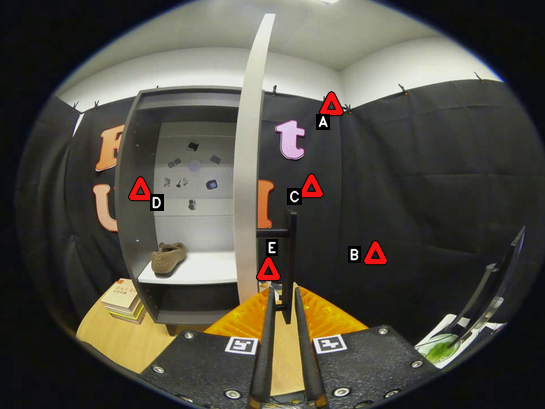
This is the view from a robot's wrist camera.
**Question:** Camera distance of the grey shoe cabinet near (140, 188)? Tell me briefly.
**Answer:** Roughly 491 mm.

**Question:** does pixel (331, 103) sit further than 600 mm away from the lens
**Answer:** Yes.

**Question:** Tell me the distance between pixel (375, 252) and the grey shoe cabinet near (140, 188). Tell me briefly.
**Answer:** Close to 1162 mm.

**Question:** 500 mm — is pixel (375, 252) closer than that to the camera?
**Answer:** No.

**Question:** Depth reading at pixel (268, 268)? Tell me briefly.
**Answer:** About 1056 mm.

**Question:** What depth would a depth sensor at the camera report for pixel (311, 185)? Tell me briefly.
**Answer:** About 1084 mm.

